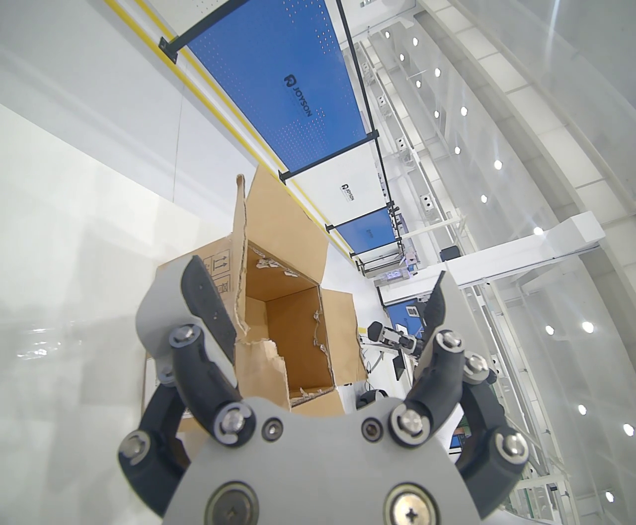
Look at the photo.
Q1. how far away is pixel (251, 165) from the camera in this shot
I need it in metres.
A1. 2.19 meters

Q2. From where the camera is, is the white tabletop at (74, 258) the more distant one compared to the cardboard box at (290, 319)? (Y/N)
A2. N

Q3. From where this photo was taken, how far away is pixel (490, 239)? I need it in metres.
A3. 7.01 meters

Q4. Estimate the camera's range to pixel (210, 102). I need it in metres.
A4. 1.80 meters

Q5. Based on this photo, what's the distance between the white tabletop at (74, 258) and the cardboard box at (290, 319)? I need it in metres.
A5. 0.42 meters

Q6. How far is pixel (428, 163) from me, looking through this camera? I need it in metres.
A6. 8.13 meters

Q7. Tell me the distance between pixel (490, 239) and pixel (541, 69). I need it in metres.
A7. 4.62 meters

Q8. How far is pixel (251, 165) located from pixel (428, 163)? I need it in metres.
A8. 7.74 meters

